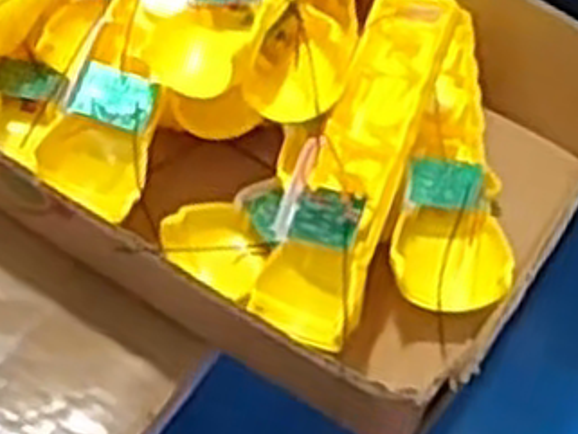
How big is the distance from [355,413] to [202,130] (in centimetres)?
16.2

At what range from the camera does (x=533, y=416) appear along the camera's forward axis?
1415 mm

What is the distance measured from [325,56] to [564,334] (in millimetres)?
977

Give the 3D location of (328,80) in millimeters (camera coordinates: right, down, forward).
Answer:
(18, -61, 571)

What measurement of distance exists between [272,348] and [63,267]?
4.37 inches

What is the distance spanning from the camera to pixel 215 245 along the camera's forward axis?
594mm

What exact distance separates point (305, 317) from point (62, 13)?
19.8cm

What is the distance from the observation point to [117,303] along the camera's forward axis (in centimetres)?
56.6

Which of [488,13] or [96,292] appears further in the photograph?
[488,13]

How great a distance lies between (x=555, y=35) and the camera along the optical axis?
2.072 feet

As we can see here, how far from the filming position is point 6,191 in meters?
0.56

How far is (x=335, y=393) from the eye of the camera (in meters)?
0.51

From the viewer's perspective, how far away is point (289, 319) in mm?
561

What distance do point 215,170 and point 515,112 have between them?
15.2 cm

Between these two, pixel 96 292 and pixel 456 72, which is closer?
pixel 96 292

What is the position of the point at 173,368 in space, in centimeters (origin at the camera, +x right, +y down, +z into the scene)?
(-5.1, 6.7, 57.5)

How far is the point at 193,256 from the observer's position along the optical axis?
23.39 inches

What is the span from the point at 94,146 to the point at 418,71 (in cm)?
14.9

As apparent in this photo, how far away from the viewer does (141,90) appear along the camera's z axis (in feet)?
1.89

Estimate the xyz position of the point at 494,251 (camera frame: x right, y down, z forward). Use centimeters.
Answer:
(9.1, 1.5, 58.3)
